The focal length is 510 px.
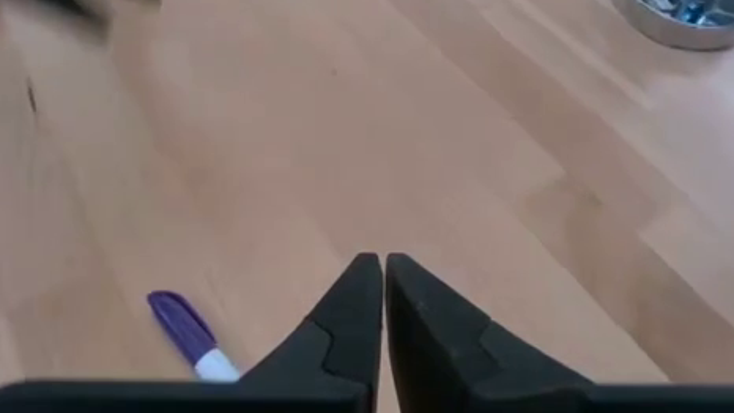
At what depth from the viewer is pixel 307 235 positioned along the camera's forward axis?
0.255 m

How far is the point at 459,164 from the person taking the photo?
29.1cm

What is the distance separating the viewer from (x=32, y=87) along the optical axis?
288 millimetres

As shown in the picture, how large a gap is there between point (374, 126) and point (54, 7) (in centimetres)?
17.2

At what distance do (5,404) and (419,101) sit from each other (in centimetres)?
29.8

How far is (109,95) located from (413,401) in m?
0.276

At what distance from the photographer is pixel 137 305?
22.5cm

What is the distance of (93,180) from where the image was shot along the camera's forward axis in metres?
0.258

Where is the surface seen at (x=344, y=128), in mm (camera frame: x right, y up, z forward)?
(-14, 45, 297)

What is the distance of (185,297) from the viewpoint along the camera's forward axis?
9.03 inches

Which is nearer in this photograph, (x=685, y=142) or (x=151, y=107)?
(x=151, y=107)

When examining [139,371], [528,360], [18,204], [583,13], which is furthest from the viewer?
[583,13]

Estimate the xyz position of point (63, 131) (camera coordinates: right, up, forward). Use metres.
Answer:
(-0.168, 0.041, 0.273)

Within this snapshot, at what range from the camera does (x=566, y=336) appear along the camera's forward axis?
0.241m

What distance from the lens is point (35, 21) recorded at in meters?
0.319

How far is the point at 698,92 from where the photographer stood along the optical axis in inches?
13.68

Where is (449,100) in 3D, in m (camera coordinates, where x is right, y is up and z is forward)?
(0.051, 0.066, 0.318)

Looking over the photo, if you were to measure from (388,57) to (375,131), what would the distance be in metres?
0.066

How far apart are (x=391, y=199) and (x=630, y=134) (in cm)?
15.9

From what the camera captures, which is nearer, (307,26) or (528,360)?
(528,360)

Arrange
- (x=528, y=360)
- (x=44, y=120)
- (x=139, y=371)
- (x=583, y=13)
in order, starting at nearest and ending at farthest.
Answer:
(x=528, y=360) → (x=139, y=371) → (x=44, y=120) → (x=583, y=13)

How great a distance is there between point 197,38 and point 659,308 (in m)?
0.305

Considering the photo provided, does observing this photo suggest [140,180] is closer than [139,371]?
No
